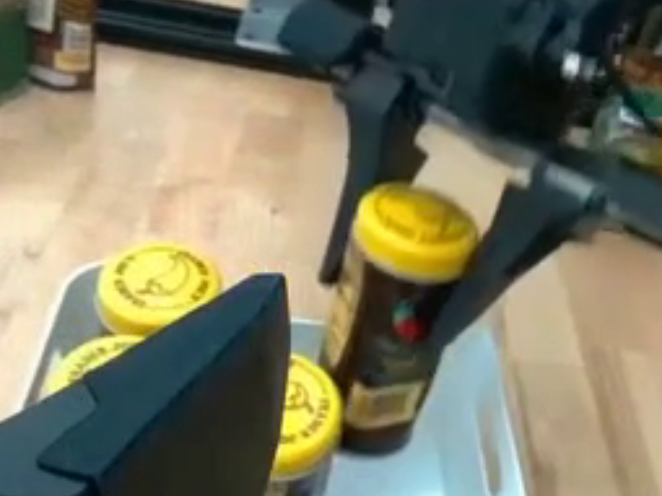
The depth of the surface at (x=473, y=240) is 31.2cm.
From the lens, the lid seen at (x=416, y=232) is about 30.7cm away.
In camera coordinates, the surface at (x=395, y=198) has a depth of 31.9cm.
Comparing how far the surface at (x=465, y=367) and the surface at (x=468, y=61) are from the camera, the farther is the surface at (x=465, y=367).
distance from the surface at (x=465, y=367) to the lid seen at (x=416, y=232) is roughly 12.8cm
